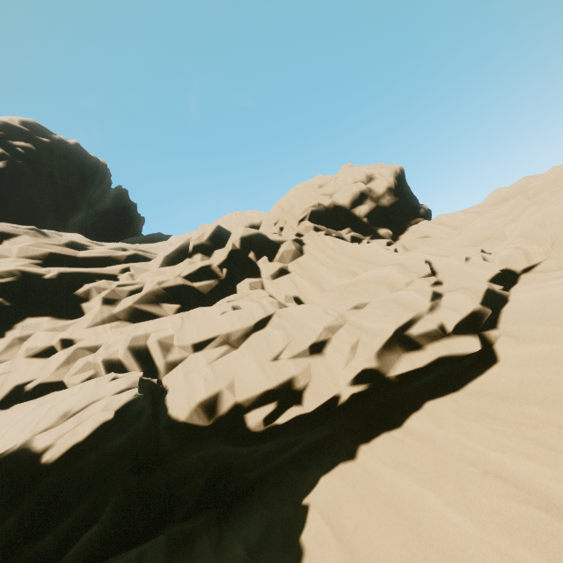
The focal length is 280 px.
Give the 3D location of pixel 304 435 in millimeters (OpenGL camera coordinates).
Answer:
(798, -5287, -9641)

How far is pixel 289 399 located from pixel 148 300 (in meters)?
9.64

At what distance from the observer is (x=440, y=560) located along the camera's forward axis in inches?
191

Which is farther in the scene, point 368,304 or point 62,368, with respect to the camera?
point 62,368

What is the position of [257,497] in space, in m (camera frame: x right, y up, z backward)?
(-0.92, -8.18, -10.66)

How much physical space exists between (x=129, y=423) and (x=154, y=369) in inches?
118

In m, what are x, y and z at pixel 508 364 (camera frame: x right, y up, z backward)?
(5.62, -2.06, -6.98)

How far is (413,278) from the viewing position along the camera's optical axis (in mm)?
10344

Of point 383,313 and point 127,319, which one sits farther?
point 127,319

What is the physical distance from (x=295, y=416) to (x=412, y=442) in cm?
300

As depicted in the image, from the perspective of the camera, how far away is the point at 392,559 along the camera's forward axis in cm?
536

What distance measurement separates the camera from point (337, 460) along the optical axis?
26.0 ft

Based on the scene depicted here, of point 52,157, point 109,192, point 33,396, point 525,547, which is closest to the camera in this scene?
point 525,547

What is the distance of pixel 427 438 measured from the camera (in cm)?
674

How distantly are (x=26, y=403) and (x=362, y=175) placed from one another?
84.7 ft

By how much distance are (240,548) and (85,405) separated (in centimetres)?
612

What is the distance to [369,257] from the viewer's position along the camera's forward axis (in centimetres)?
1416

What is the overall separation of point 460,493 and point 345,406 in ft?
10.2

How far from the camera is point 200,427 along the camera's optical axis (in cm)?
782

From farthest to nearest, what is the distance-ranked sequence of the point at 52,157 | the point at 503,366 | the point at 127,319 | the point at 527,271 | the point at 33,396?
1. the point at 52,157
2. the point at 127,319
3. the point at 33,396
4. the point at 527,271
5. the point at 503,366

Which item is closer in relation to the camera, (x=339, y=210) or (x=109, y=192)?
(x=339, y=210)

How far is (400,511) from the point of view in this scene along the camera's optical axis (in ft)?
19.4

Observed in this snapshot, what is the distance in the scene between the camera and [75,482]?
6230 mm
